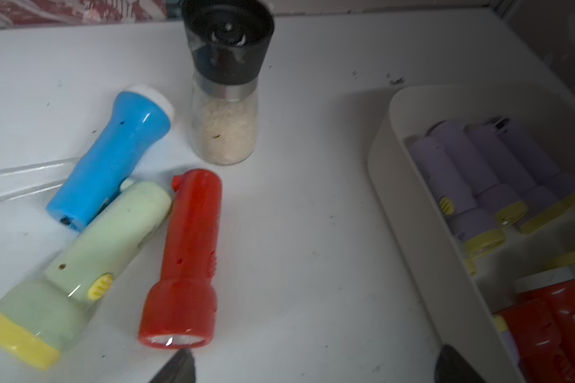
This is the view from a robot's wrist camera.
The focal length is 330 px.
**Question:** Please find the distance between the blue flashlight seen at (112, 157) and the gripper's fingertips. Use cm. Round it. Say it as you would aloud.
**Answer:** twenty-two centimetres

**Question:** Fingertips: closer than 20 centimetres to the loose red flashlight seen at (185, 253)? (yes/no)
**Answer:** yes

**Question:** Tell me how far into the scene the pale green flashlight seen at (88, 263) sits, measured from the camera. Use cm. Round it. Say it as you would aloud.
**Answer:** twenty centimetres

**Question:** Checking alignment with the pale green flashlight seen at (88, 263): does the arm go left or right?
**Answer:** left

